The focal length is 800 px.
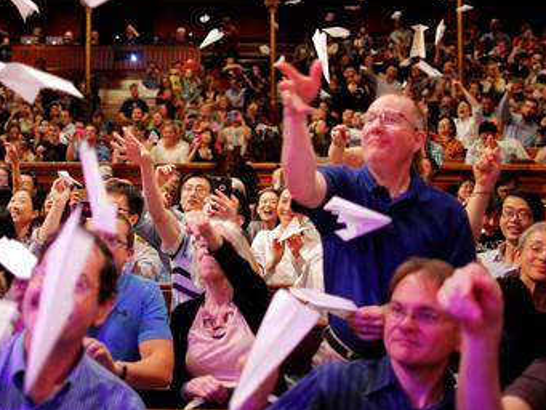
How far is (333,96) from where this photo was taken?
986 centimetres

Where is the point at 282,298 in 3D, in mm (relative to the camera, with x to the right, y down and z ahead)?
(17, 168, 1439)

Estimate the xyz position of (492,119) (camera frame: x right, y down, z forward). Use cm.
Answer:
(209, -82, 782)

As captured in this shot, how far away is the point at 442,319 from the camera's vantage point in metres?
1.55

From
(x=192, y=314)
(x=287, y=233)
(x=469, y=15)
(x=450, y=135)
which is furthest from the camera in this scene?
(x=469, y=15)

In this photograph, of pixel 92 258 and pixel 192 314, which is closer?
pixel 92 258

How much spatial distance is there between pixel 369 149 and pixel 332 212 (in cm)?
24

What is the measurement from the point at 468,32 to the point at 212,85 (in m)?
3.78

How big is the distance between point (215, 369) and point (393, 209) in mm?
828

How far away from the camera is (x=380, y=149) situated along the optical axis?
7.16 ft

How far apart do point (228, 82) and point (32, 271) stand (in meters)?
11.3

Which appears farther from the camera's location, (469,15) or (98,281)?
(469,15)

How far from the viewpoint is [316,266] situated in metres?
3.70

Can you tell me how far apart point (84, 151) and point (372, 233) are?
0.98 m

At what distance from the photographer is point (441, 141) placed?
7635 mm

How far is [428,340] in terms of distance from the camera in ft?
5.06

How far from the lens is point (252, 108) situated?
10.3 metres

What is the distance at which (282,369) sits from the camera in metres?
2.68

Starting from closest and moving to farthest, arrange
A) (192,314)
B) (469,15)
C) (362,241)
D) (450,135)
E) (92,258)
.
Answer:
(92,258) → (362,241) → (192,314) → (450,135) → (469,15)

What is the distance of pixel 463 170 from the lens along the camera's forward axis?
7.13 metres

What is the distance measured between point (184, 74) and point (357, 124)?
4108 mm

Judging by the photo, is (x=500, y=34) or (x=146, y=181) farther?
(x=500, y=34)

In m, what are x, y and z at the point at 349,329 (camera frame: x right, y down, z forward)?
(0.20, 0.32, 2.09)
